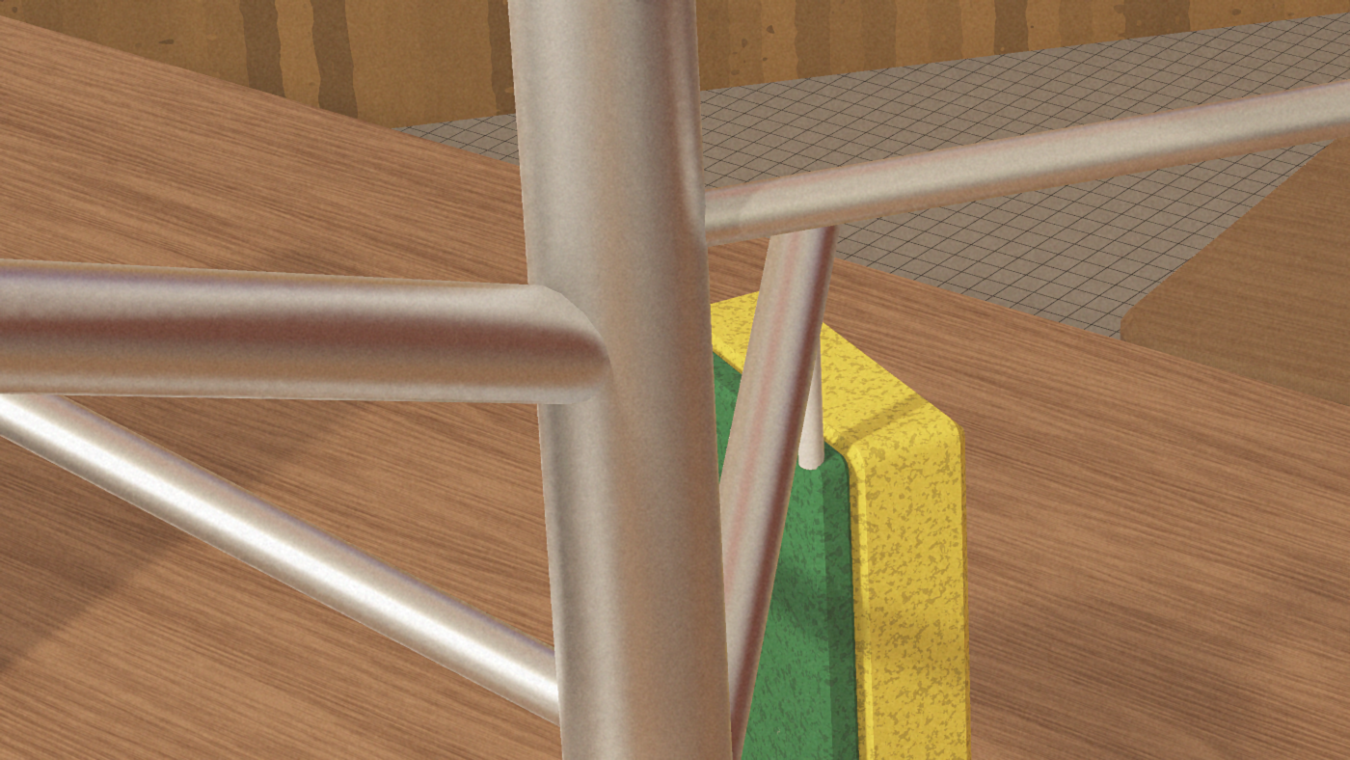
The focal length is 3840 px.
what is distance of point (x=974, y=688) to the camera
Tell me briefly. Approximately 86 cm.
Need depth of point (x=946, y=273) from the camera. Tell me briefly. Maybe 296 cm.
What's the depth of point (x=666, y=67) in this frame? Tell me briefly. About 39 cm.
